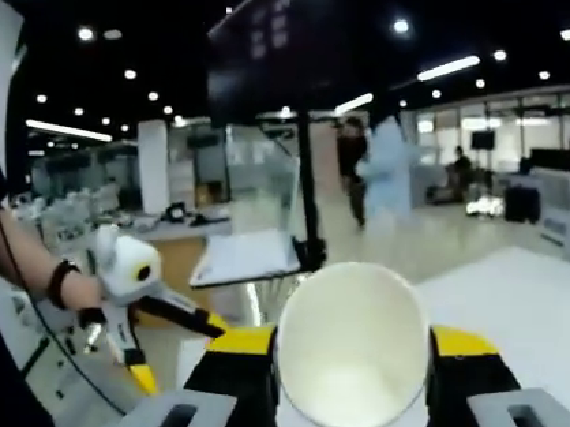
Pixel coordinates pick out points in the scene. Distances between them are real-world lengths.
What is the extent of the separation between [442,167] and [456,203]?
0.782m

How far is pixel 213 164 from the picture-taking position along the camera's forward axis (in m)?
5.984

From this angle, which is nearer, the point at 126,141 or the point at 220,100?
the point at 220,100

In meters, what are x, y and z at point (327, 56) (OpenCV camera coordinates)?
(0.069, -0.296, 0.488)

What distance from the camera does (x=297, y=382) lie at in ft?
0.275

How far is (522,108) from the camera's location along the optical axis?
376.9 centimetres

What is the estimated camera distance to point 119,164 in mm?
5375

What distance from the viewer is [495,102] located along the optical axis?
4166mm

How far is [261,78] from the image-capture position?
2.139 feet

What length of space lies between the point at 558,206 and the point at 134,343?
232.3 centimetres

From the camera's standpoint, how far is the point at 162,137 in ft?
18.486

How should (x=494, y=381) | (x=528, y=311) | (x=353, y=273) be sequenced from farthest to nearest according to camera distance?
(x=528, y=311), (x=353, y=273), (x=494, y=381)

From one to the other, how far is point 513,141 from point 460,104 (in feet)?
4.297

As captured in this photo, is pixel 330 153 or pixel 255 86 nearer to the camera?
pixel 255 86

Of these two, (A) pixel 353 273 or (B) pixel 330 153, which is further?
(B) pixel 330 153

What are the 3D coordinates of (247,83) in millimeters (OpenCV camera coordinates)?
(-110, -332, 701)

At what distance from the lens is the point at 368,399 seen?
76 mm

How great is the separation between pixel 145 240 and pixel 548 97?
20.321ft

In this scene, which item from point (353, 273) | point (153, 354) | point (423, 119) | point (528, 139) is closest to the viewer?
point (353, 273)

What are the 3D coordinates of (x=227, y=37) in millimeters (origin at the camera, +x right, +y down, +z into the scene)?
(-200, -512, 741)

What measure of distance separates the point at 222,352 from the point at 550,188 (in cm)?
232.9

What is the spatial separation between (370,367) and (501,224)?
470.4cm

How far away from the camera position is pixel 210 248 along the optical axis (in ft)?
2.894
